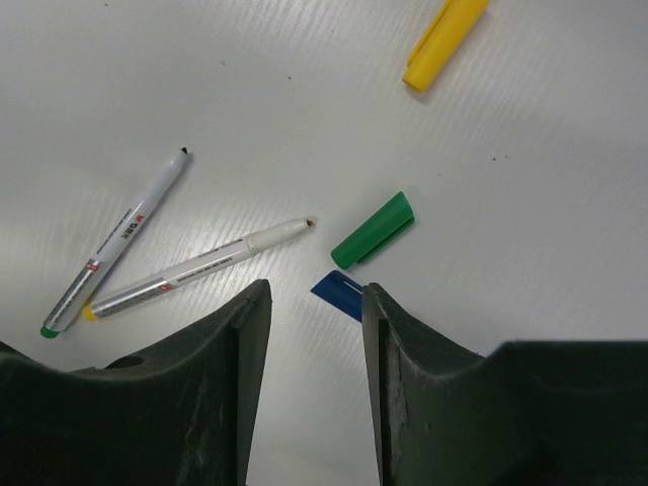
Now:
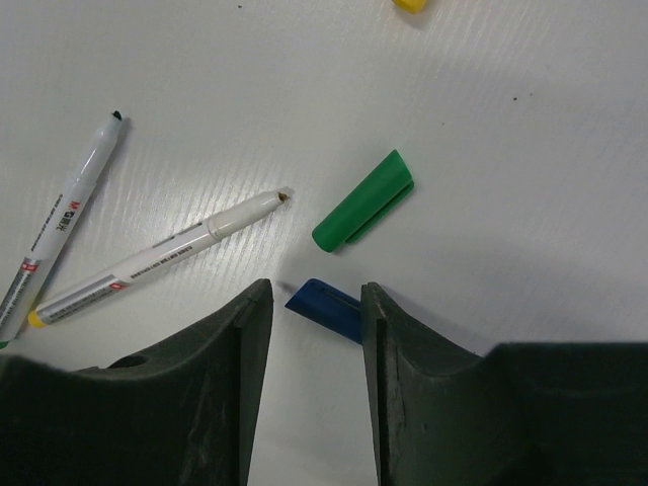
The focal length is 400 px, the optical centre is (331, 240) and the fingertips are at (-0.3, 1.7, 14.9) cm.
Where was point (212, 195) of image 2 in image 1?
[251, 218]
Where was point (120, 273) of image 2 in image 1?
[169, 277]
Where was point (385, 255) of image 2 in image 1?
[388, 275]
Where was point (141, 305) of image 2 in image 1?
[180, 306]
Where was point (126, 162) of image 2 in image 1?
[184, 187]
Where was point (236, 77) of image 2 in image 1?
[281, 129]
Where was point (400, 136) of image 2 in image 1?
[405, 182]
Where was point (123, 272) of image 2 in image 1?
[171, 276]
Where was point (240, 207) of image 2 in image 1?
[274, 228]
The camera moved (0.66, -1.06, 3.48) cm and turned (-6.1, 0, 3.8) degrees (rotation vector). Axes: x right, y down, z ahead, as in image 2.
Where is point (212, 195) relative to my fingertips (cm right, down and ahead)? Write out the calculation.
Match in image 1: (251, 218)
Lens distortion: small
Without the rotation = (251, 218) rotated by (6.1, 0, -3.8) degrees = (247, 180)
Disparity in x = 247 - 212 = 35 px
Pixels from centre = 247 - 331 = -84 px
Depth = (focal length · move right - pixels from centre · move ahead) / disparity = (400 · 0.66 - (-84) · 3.48) / 35 = (264 - (-292.32)) / 35 = 556.32 / 35 = 15.9 cm
Right of the camera = (x - centre x) · depth / focal length = (212 - 331) · 15.9 / 400 = -4.7 cm
Down from the camera = (y - centre y) · depth / focal length = (195 - 240) · 15.9 / 400 = -1.8 cm
Offset = (right, down, depth) - fingertips = (-4.7, -1.8, 15.9) - (-0.3, 1.7, 14.9) = (-4.4, -3.5, 1.0) cm
If I closed now, would that point be between the fingertips? no
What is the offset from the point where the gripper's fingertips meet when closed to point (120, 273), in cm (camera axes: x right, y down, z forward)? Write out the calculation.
Match in image 1: (169, 277)
Lens distortion: small
Without the rotation = (169, 277) rotated by (6.1, 0, -3.8) degrees = (171, 245)
Disparity in x = 171 - 120 = 51 px
Pixels from centre = 171 - 331 = -160 px
Depth = (focal length · move right - pixels from centre · move ahead) / disparity = (400 · 0.66 - (-160) · 3.48) / 51 = (264 - (-556.8)) / 51 = 820.8 / 51 = 16.1 cm
Right of the camera = (x - centre x) · depth / focal length = (120 - 331) · 16.1 / 400 = -8.5 cm
Down from the camera = (y - centre y) · depth / focal length = (273 - 240) · 16.1 / 400 = 1.3 cm
Offset = (right, down, depth) - fingertips = (-8.5, 1.3, 16.1) - (-0.3, 1.7, 14.9) = (-8.2, -0.4, 1.2) cm
If I closed now, would that point be between the fingertips? no
